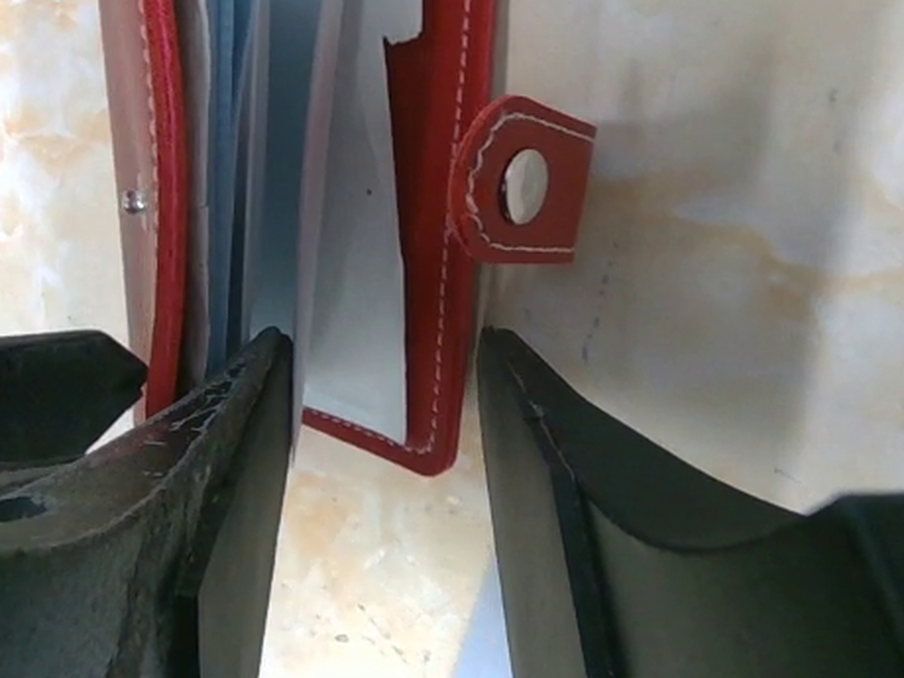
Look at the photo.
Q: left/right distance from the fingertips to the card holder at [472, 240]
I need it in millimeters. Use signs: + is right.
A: 12
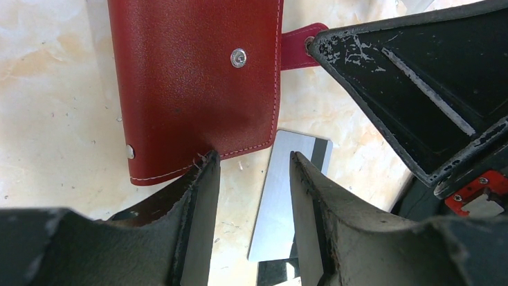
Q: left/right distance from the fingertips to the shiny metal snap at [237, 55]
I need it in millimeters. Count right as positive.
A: -8
